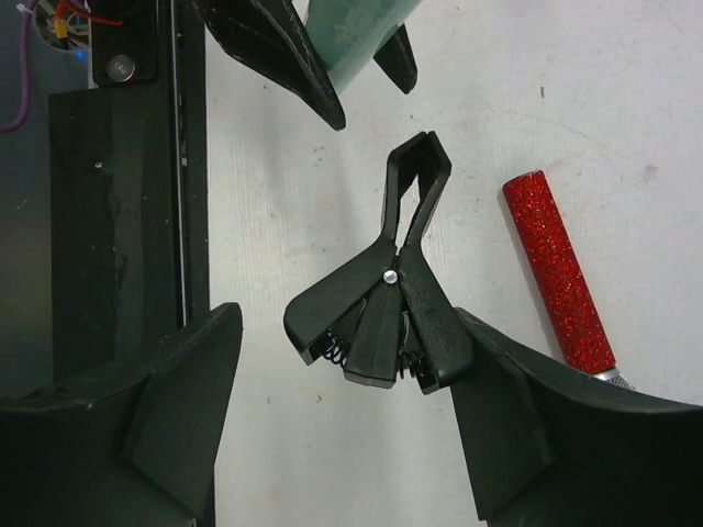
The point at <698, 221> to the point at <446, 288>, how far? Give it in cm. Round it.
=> Roughly 25 cm.
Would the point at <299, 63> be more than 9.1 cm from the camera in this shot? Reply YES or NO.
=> YES
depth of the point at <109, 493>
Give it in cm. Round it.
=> Roughly 7 cm from the viewpoint.
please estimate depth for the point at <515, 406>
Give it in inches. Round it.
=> Depth: 3 in.
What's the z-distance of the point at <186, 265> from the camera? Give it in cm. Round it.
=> The point at <186, 265> sits about 45 cm away.
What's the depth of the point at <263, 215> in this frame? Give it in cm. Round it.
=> Depth: 44 cm.
